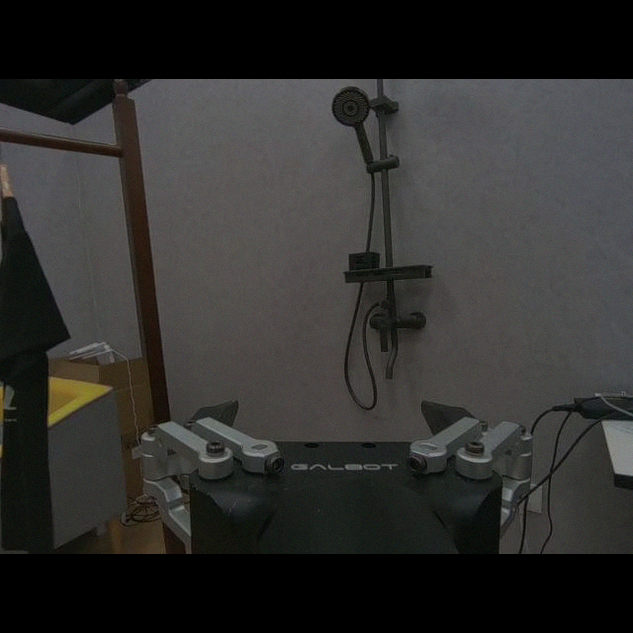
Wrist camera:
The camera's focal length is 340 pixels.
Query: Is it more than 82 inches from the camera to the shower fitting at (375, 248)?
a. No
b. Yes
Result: a
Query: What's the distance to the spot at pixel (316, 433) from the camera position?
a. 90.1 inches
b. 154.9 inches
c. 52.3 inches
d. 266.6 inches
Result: c
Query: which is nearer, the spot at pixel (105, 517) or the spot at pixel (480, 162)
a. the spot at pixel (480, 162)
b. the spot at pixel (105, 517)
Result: a
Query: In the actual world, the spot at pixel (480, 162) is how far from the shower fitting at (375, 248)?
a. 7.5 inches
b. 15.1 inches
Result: b
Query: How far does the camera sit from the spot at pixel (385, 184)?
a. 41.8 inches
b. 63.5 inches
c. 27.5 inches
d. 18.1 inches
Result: a
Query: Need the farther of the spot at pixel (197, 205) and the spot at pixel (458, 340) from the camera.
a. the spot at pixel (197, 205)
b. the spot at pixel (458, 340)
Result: a
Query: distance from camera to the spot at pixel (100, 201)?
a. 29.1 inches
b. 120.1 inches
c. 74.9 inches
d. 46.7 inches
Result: c
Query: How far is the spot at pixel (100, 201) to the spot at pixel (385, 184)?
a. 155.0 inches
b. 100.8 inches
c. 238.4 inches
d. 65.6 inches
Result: d
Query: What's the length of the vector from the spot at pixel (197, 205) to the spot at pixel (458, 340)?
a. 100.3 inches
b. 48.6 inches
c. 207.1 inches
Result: b
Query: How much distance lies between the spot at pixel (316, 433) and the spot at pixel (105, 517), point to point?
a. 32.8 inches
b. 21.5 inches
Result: a
